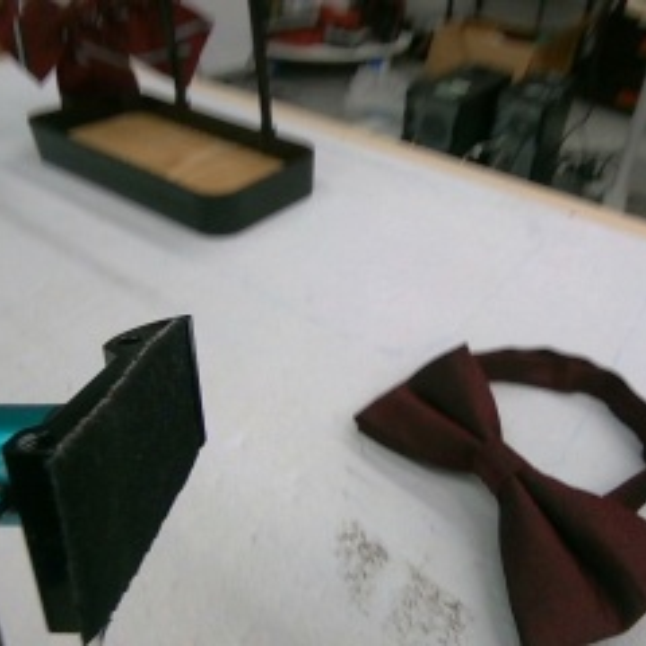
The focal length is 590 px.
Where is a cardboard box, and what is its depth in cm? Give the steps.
Pixel: (477, 41)
Endpoints: (432, 47), (574, 51)
Apparent size = √((574 − 432)² + (51 − 47)²) = 142 px
Physical size ≈ 61.1 cm
Distance = focal length × physical size / apparent size = 590 × 61.1 / 142 = 253.9 cm
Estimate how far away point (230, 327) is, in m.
0.285
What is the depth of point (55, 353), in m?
0.263
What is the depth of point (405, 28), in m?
3.025
